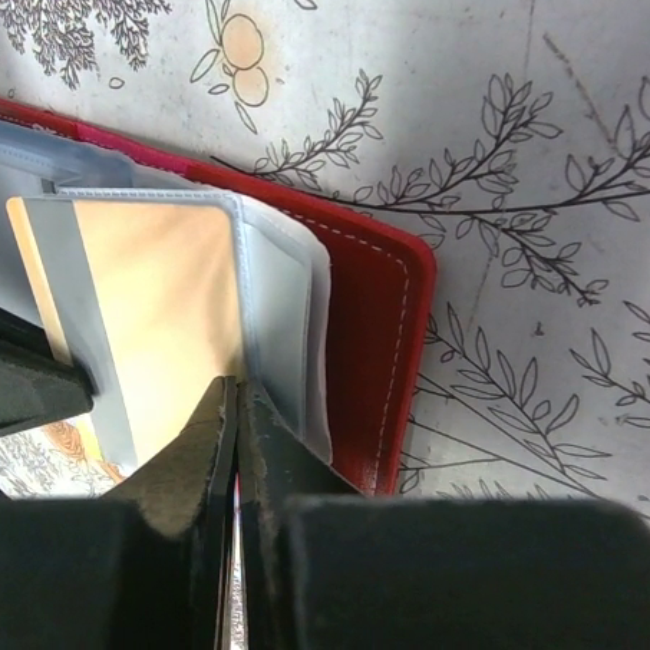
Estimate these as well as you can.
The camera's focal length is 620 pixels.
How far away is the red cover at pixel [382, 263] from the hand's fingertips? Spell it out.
five centimetres
